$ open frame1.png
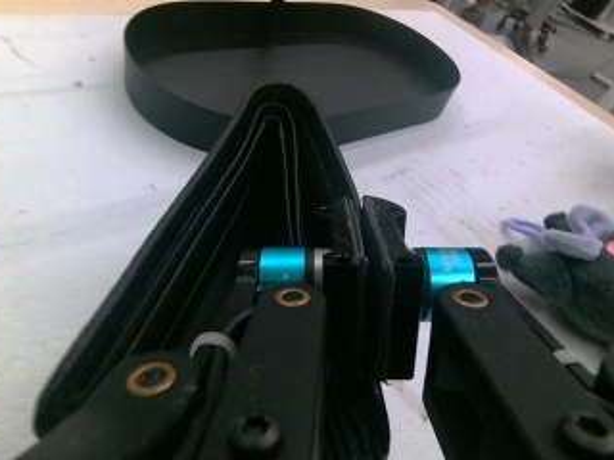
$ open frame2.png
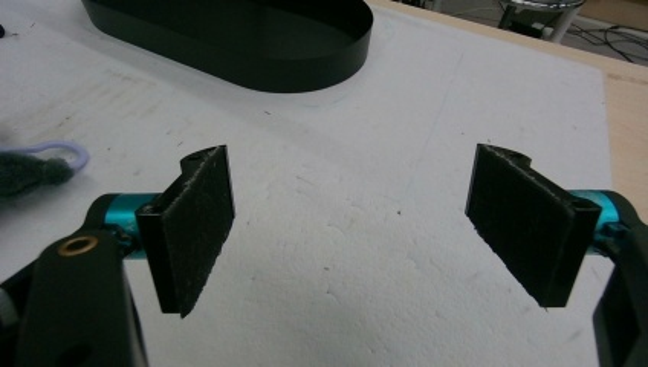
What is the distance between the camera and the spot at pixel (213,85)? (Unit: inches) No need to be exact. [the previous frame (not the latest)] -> 12
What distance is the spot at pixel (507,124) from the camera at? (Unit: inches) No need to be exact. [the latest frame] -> 10
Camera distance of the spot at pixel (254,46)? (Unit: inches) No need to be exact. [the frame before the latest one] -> 14
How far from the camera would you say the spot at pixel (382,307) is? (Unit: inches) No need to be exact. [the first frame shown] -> 3
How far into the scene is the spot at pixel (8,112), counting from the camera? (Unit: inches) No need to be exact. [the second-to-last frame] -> 9
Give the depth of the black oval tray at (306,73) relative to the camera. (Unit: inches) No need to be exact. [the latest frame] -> 10
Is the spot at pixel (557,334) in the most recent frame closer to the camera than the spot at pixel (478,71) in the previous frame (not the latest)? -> Yes
